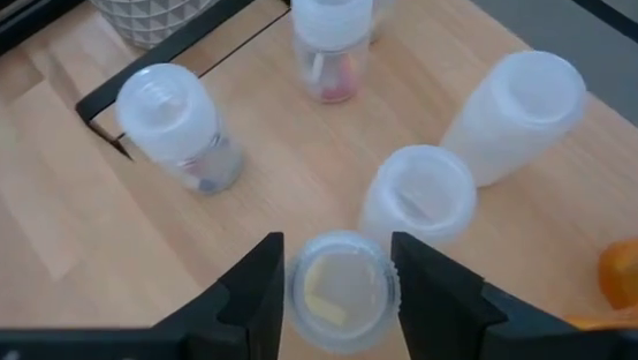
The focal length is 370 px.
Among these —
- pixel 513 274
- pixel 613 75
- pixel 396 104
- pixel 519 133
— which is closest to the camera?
pixel 519 133

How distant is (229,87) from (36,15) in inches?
13.22

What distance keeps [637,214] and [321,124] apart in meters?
0.150

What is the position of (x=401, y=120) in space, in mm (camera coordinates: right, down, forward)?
(41, -30, 193)

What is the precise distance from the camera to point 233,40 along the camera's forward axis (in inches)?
8.31

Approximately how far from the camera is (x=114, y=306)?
30.3 centimetres

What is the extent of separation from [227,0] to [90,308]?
10.78 inches

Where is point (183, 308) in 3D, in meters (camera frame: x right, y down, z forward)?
(-0.023, 0.022, 0.062)

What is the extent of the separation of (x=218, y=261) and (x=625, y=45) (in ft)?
4.939

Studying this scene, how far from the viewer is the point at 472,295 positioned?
0.069 meters

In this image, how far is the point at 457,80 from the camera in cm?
19.9

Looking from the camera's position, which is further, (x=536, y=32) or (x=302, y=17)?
(x=536, y=32)

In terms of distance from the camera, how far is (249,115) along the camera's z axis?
195 mm

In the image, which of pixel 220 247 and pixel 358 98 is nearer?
pixel 220 247

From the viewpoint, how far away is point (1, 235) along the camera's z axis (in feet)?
1.060

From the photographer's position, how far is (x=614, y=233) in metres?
0.173

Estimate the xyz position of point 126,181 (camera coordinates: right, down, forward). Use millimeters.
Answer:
(-179, 2, 339)

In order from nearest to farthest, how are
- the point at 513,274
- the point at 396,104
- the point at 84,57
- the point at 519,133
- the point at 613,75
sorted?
the point at 519,133
the point at 513,274
the point at 396,104
the point at 84,57
the point at 613,75

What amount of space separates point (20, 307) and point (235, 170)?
0.274 metres

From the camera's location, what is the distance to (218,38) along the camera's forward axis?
0.678 ft

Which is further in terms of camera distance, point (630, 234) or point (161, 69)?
point (630, 234)

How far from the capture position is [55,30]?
394 millimetres

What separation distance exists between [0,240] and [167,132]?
1.022 ft
